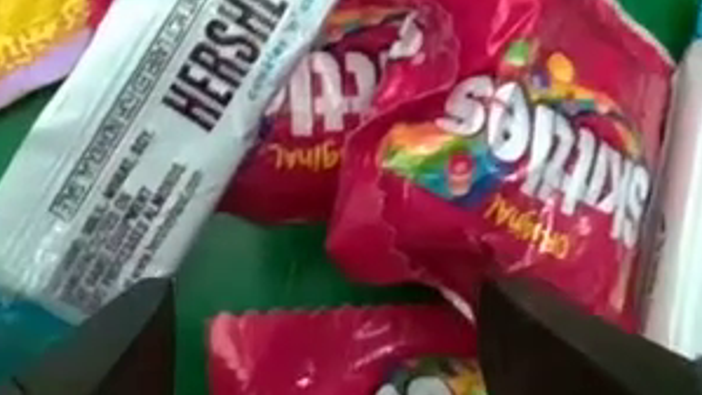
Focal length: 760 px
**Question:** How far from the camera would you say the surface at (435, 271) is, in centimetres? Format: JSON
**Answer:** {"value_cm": 11.6}

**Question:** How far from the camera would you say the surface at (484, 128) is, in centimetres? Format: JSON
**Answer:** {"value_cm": 11.3}

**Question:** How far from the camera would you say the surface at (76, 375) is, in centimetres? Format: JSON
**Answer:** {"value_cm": 7.2}

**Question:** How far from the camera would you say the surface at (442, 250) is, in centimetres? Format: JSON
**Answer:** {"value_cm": 11.3}

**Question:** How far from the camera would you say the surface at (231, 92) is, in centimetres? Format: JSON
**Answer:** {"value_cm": 11.4}

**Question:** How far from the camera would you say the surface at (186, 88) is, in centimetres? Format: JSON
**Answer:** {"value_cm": 11.2}

